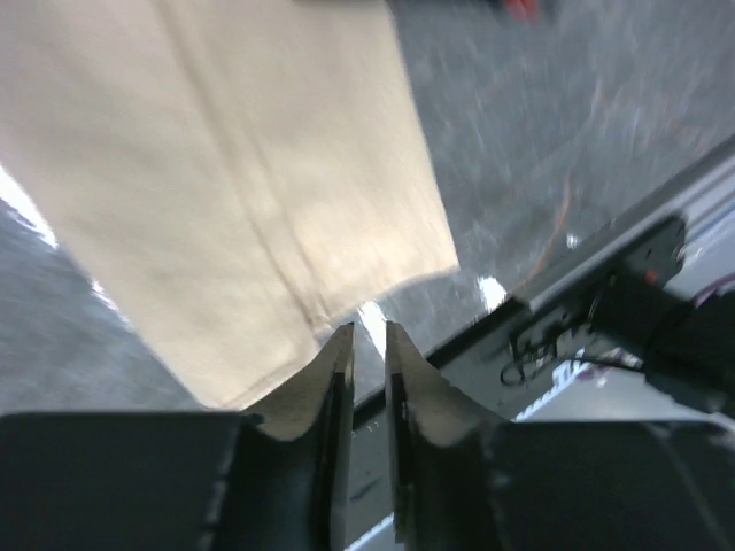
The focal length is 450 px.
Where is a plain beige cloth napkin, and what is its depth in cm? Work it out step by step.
Pixel: (223, 155)
Endpoints: (37, 203), (440, 203)
Size in pixels = 440 − 37 = 403 px
Real size ≈ 20.3 cm
Distance = focal length × real size / size in pixels = 450 × 20.3 / 403 = 22.7 cm
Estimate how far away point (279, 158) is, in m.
0.223
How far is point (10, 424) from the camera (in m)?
0.034
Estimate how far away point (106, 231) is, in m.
0.192
